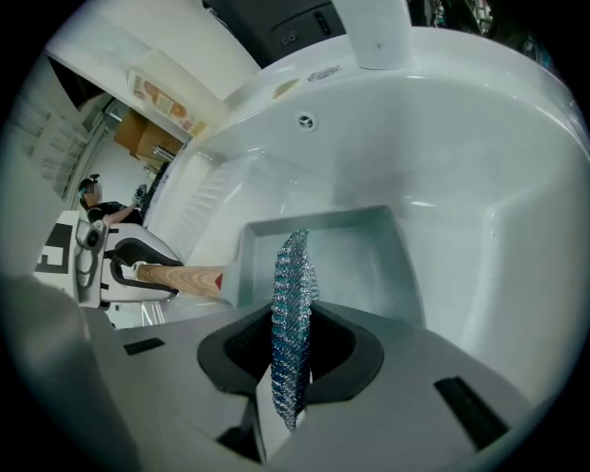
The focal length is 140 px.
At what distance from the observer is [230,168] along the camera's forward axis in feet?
0.786

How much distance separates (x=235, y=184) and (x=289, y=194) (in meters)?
0.094

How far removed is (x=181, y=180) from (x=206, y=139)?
11.4 centimetres

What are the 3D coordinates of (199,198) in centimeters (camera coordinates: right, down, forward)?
(-19.3, -7.1, 24.4)

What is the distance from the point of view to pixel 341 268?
17.5cm

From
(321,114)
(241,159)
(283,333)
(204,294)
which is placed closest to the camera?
(283,333)

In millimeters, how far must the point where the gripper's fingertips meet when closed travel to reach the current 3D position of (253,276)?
89

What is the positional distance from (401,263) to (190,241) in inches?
11.67

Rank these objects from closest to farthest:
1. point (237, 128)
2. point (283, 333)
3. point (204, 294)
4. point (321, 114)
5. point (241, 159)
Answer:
1. point (283, 333)
2. point (321, 114)
3. point (204, 294)
4. point (237, 128)
5. point (241, 159)

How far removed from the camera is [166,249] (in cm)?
14.8

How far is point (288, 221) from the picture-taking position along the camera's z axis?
18.9cm

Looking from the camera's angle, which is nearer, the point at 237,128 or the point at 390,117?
the point at 390,117

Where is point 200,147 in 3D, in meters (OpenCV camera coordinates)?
(-0.226, -0.205, 0.263)

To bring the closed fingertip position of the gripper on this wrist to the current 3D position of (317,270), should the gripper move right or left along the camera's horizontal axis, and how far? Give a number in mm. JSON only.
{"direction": "right", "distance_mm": 37}

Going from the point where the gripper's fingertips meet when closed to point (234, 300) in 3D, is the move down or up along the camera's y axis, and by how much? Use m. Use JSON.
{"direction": "down", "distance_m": 0.023}

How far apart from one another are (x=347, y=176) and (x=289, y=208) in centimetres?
10.9

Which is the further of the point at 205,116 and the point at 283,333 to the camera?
the point at 205,116

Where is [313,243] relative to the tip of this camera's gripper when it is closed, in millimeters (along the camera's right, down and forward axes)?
(34, -38, 92)

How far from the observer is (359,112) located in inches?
3.88

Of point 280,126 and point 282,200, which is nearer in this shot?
point 280,126

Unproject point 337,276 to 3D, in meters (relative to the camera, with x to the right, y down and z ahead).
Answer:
(0.056, 0.056, 0.173)

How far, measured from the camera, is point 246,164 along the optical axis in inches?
8.42

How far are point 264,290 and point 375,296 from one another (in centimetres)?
14.0

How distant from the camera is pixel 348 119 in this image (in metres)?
0.111

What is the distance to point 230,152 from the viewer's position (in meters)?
0.249

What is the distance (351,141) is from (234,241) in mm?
207

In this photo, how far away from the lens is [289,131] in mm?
157
